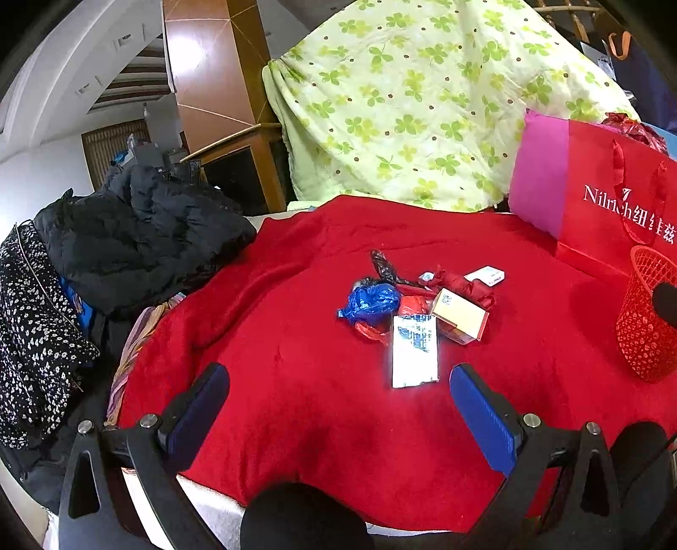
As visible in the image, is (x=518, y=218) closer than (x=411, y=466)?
No

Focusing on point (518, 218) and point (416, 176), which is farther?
point (416, 176)

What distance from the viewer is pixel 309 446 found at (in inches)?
11.43

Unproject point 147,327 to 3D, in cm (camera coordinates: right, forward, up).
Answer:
(-38.2, 41.5, -7.5)

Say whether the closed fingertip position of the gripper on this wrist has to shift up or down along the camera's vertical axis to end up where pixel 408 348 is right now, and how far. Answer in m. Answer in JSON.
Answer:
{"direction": "down", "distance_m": 0.039}

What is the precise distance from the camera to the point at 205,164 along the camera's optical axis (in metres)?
0.961

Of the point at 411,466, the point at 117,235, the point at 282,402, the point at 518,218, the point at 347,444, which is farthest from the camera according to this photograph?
the point at 518,218

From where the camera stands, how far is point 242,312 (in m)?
0.551

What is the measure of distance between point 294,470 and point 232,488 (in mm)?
97

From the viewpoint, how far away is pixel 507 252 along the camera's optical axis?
1.687 feet

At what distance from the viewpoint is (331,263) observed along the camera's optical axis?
2.161 feet

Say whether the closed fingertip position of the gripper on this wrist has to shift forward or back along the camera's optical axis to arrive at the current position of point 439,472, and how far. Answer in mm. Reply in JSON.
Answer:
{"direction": "forward", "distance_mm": 93}

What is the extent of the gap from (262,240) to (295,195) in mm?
479

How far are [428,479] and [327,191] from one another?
1108 mm

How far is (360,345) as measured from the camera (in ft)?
1.336

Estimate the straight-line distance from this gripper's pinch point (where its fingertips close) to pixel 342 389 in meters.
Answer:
0.240

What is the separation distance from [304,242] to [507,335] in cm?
55.7

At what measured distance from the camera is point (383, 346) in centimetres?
39.6

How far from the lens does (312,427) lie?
1.013ft

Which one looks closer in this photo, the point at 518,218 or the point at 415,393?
the point at 415,393

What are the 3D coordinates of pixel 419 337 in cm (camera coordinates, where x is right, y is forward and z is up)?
(10.4, 31.4, -6.1)

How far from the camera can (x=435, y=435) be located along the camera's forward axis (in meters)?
0.261

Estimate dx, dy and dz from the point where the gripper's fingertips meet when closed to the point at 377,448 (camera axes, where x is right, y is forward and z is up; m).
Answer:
(0.048, 0.140, -0.158)

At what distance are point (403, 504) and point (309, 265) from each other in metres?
0.570

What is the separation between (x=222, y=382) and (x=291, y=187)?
119.5 centimetres

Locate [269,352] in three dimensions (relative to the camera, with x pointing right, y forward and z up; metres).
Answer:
(-0.119, 0.436, -0.109)

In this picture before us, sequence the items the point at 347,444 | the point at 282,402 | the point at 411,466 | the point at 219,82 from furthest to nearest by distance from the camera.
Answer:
1. the point at 219,82
2. the point at 282,402
3. the point at 347,444
4. the point at 411,466
